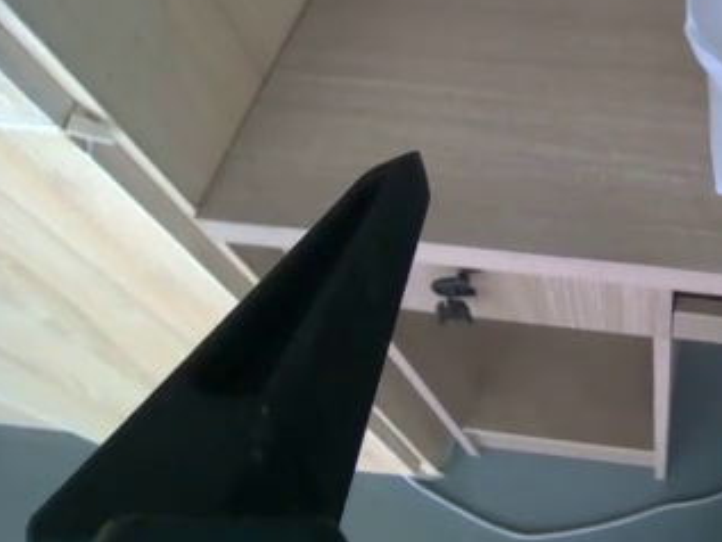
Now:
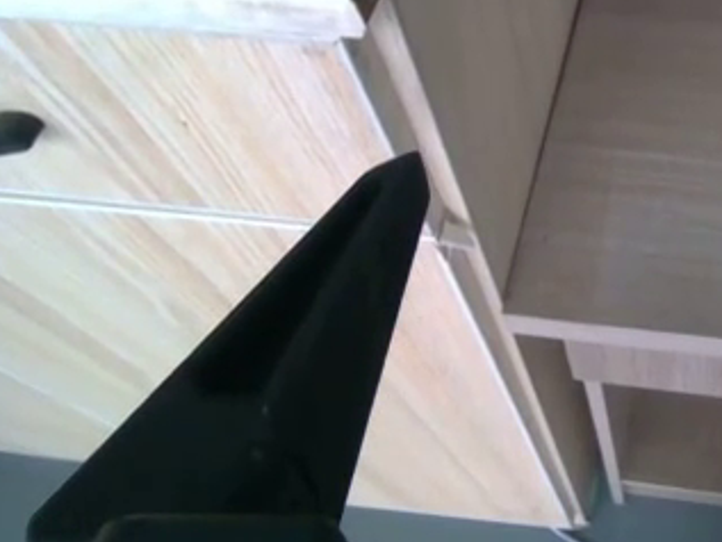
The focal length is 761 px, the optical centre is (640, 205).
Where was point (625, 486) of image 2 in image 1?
[471, 435]
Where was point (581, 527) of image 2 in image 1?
[433, 477]
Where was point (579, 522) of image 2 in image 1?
[428, 471]
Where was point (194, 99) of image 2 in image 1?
out of view
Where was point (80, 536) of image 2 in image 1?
on the gripper
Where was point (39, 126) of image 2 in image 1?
out of view
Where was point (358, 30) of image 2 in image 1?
out of view
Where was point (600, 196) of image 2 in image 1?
[311, 117]
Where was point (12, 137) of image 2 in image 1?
out of view
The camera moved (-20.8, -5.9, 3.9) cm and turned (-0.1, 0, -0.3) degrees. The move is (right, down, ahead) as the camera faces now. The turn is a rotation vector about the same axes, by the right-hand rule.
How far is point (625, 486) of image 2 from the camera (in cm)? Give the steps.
Same point in image 1: (471, 435)
Lens distortion: small
With the camera's turn undone = (471, 435) rotated by (0.1, 0, 0.3) degrees = (470, 433)
Shift in x = 470 - 625 = -155 px
Pixels from centre = 470 - 640 = -170 px
Depth = (focal length * move right - pixels from centre * move ahead) / shift = (761 * (-20.8) - (-170) * 3.9) / (-155) = (-15828.8 - (-663)) / (-155) = -15165.8 / (-155) = 97.8 cm
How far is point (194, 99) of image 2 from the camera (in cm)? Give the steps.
Same point in image 1: out of view, so can't triangulate
Depth ~ 29.0 cm
